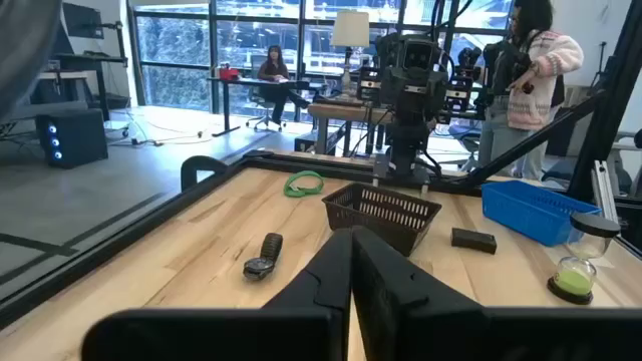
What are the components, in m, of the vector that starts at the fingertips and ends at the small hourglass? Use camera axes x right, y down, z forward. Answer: [0.303, 0.036, 0.262]
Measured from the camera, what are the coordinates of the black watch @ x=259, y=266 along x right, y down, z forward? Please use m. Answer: [-0.076, 0.098, 0.385]
